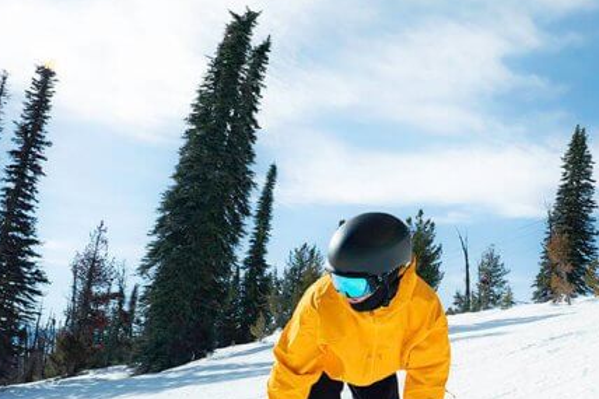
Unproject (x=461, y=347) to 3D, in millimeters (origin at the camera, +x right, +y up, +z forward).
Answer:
(3909, -3600, 12386)

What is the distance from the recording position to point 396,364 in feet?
10.8

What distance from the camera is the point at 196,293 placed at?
2589 cm

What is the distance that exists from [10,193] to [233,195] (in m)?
11.2

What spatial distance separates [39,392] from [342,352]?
19726 mm

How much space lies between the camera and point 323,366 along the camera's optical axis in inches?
126

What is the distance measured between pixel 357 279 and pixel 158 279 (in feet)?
78.9

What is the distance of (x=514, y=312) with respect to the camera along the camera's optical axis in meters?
21.1

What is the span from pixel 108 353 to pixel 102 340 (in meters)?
6.44

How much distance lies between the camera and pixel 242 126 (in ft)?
98.0

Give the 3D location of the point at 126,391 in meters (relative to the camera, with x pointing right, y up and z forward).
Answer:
(-4.74, -5.75, 17.39)

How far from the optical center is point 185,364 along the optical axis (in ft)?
77.9

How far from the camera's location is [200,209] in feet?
88.9

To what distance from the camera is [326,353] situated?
10.3 ft

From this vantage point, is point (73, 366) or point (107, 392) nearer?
point (107, 392)

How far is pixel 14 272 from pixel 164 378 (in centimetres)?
1597

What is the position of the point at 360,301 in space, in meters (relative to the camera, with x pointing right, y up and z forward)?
(0.36, -0.57, 3.00)

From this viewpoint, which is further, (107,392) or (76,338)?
(76,338)

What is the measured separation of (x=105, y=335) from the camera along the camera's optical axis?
169ft

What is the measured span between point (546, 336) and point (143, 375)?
52.8ft
